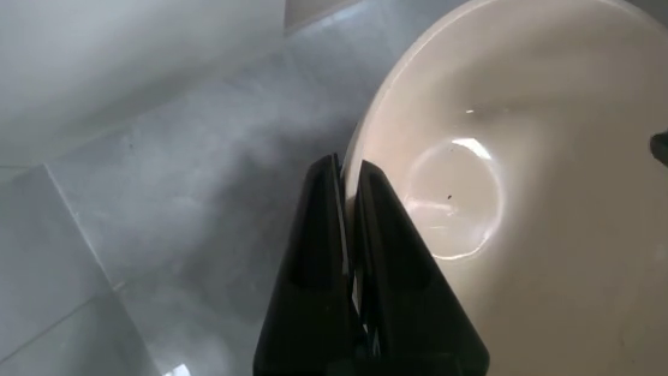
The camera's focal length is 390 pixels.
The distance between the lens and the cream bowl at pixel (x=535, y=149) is 6in.
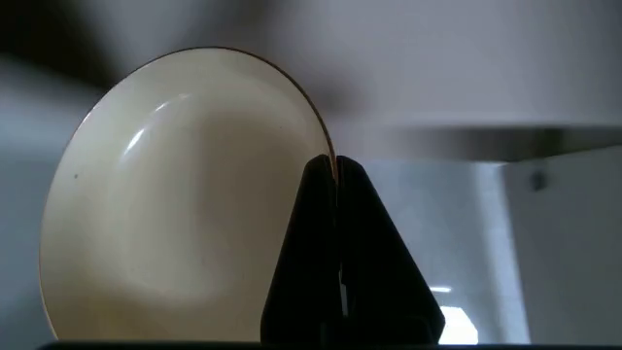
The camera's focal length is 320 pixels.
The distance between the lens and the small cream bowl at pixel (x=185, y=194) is 7in.
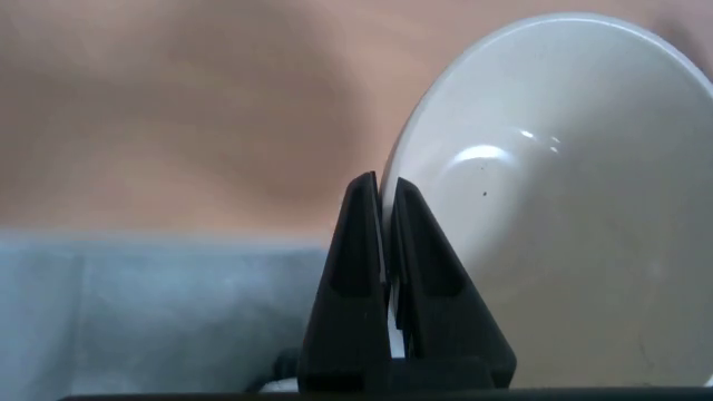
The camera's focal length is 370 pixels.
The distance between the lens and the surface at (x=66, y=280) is 28in.
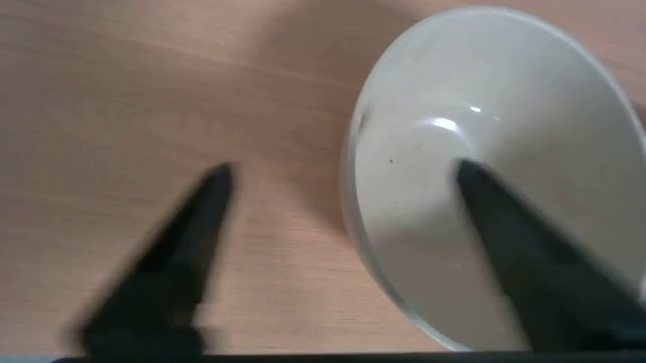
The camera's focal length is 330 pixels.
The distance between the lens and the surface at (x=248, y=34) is 7in.
